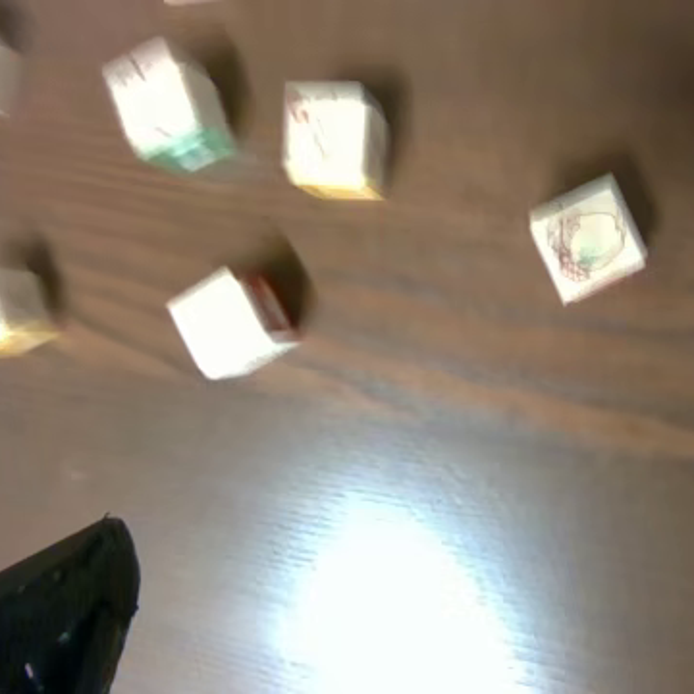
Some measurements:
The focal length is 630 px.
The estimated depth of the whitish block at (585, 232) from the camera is twenty-one centimetres.
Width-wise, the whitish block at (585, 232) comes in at three centimetres.
